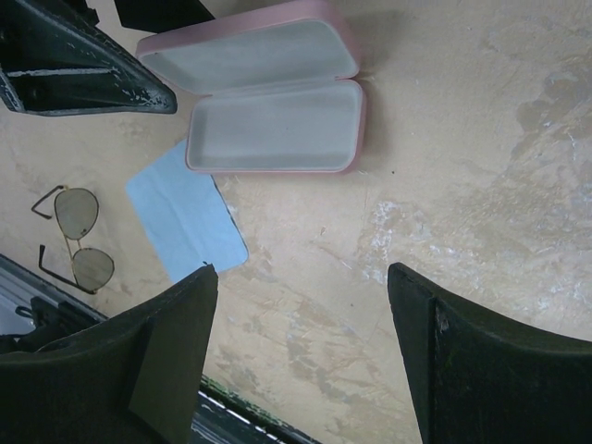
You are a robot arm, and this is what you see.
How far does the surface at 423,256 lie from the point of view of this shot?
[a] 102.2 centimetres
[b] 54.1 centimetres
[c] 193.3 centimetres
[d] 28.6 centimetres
[d] 28.6 centimetres
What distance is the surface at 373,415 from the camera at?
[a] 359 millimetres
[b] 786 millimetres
[a] 359 millimetres
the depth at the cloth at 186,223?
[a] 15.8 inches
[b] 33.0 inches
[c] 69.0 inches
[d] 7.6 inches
[a] 15.8 inches
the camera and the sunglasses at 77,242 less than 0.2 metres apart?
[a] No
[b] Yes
[a] No
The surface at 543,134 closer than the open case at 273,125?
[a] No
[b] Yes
[b] Yes
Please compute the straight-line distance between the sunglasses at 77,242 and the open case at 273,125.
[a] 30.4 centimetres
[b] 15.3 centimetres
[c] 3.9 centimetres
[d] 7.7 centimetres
[a] 30.4 centimetres
